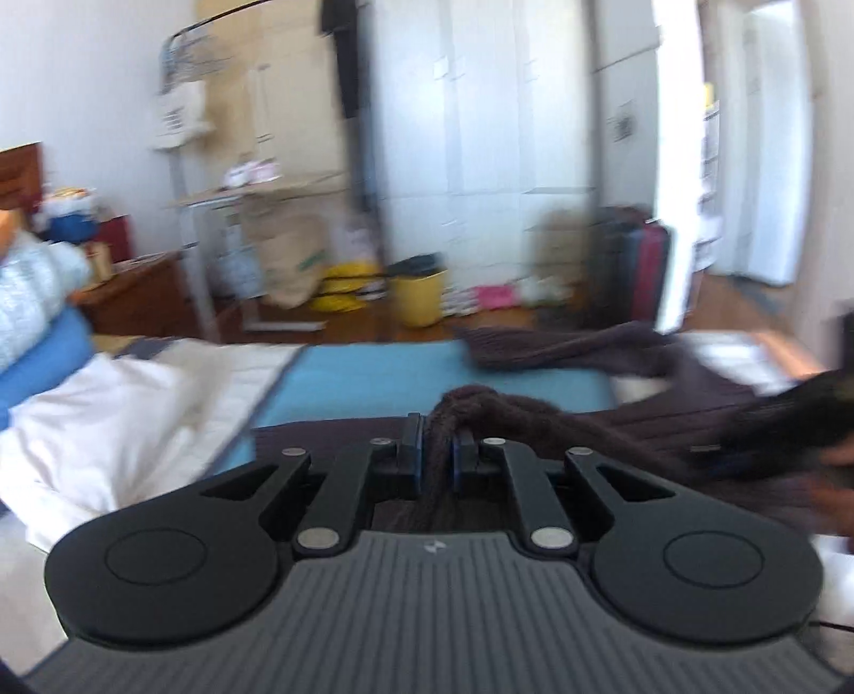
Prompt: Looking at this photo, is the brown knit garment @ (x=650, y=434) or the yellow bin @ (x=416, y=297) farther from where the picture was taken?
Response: yellow bin

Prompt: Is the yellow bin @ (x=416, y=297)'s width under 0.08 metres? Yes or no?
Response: No

